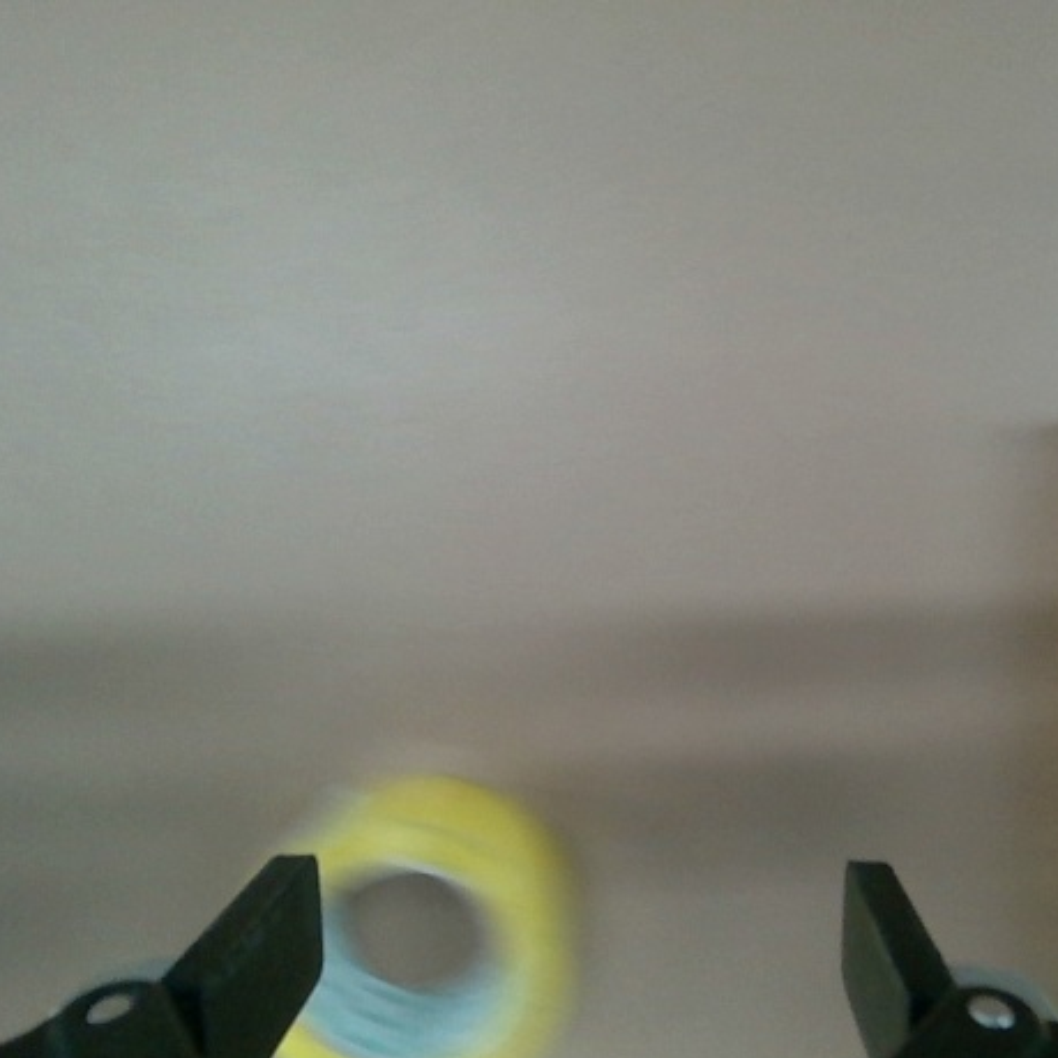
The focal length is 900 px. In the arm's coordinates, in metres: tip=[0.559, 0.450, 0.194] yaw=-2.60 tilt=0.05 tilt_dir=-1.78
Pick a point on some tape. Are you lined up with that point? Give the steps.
Tape: at (376, 1043)
Going straight down, the gripper lands at: (602, 667)
Offset right in the picture ≈ -0.089 m
Offset up in the picture ≈ -0.140 m
Picture right, in the arm's axes = (cos(yaw), sin(yaw)) = (cos(-2.60), sin(-2.60)) = (-0.857, -0.516)
Picture up, in the arm's axes = (-sin(yaw), cos(yaw)) = (0.516, -0.857)
Move = offset right × picture right + offset up × picture up = -0.089 × (-0.857, -0.516) + (-0.140) × (0.516, -0.857) = (0.004, 0.166) m
New position = tip + move = (0.559, 0.450) + (0.004, 0.166) = (0.563, 0.616) m
Length of the move = √(0.004² + 0.166²) = 0.166 m
Lined up (within 0.02 m)? 0.166 ≥ 0.02, so no
